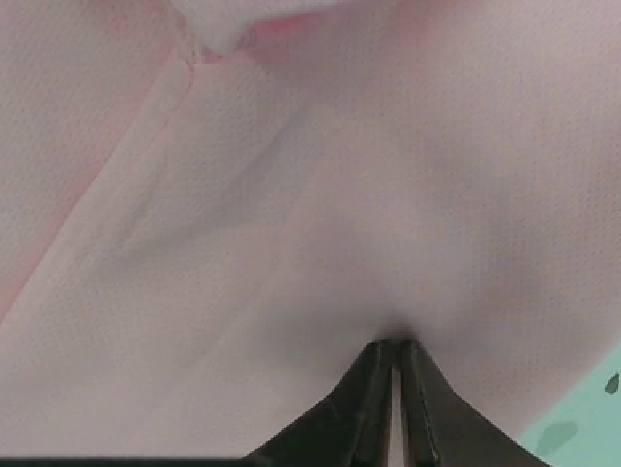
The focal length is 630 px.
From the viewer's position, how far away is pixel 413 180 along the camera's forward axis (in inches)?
5.09

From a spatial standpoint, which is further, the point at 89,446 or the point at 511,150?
the point at 89,446

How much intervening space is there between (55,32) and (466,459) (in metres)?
0.10

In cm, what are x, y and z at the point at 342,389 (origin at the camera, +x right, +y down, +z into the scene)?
(0.6, 2.7, 10.8)

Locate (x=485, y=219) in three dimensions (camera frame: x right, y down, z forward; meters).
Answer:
(0.037, -0.003, 0.129)

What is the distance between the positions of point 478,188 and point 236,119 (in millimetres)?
50

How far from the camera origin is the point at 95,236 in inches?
5.19

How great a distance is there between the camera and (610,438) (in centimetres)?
15.8

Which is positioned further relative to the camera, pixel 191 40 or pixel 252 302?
pixel 252 302

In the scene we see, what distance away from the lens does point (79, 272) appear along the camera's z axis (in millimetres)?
135

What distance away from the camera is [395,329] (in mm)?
142

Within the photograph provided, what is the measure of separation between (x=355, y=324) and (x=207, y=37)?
0.07m

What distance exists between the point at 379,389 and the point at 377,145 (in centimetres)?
4.8

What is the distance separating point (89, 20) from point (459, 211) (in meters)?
0.08

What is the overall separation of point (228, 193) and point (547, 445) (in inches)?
4.17

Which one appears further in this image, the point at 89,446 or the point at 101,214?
the point at 89,446

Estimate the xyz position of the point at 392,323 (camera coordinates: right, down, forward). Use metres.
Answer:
(0.019, 0.020, 0.141)

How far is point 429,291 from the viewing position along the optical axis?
0.448 feet

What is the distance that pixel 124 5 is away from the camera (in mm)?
118

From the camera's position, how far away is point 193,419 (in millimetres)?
155

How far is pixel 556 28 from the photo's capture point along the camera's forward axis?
0.12m
